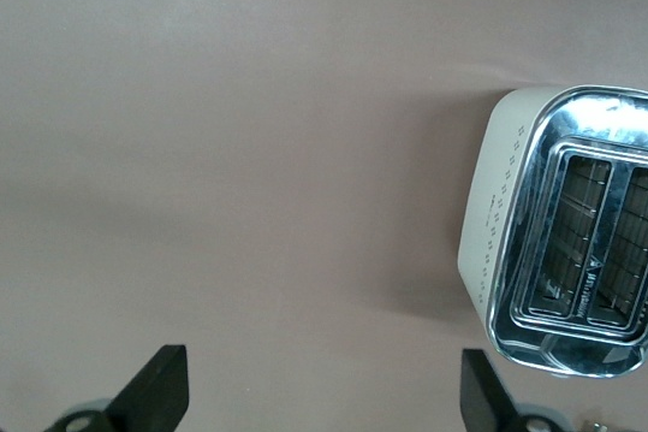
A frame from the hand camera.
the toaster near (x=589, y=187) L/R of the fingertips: Right
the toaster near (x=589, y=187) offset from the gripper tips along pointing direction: 0.232 m
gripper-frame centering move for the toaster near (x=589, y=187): 0.208 m to the right, 0.034 m up
